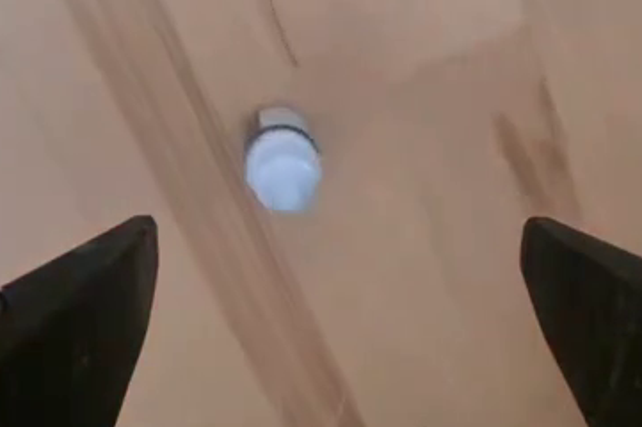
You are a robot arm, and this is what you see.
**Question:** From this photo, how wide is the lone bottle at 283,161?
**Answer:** 2 cm

